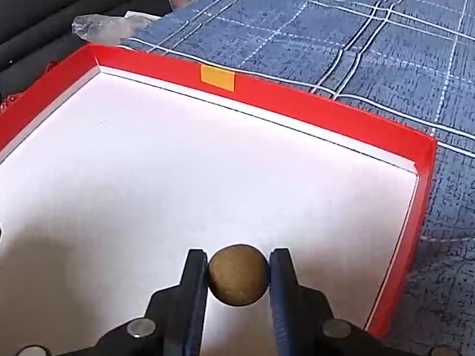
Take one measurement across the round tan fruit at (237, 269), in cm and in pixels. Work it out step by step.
Real size ≈ 1.9 cm
Edges: (237, 244), (239, 307)
Apparent size = √((239 − 237)² + (307 − 244)²) = 63 px
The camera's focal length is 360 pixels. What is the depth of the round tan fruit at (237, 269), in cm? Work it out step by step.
Depth = focal length × real size / apparent size = 360 × 1.9 / 63 = 10.9 cm
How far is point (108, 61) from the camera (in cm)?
25.0
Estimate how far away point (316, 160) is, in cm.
18.2
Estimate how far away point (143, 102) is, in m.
0.23
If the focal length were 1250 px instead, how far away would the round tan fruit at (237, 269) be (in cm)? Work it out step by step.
Depth = focal length × real size / apparent size = 1250 × 1.9 / 63 = 37.7 cm
